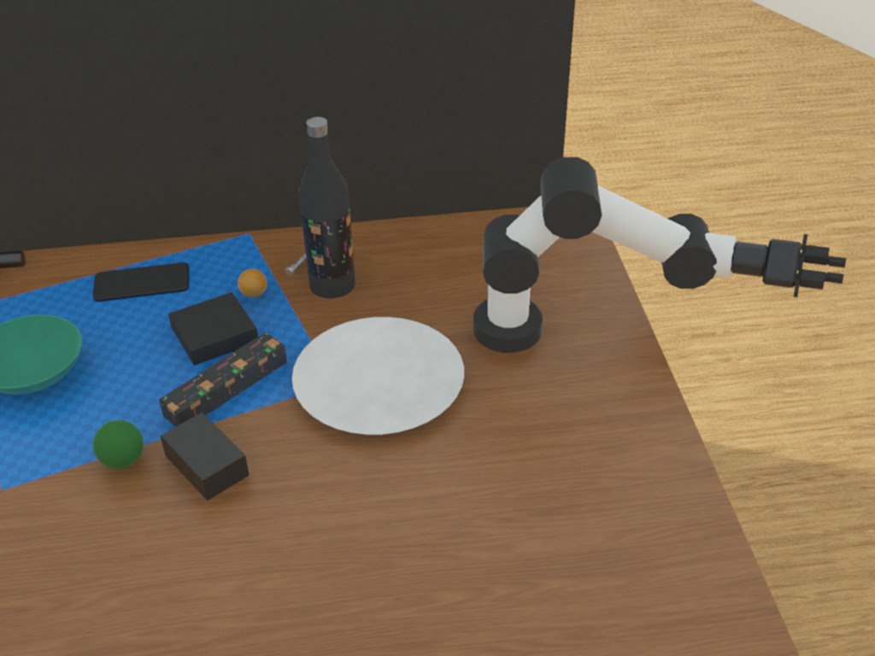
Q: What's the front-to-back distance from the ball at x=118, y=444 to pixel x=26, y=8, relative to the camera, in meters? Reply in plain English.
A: My estimate is 0.44m.
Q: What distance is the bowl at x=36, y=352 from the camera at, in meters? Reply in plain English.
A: That's 1.61m.
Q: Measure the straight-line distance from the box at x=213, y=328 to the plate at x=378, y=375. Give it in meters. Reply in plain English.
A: Estimated: 0.27m.
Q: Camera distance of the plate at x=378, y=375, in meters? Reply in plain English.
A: About 1.56m from the camera.
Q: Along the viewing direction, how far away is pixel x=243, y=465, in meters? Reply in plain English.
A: It's roughly 1.40m from the lens.
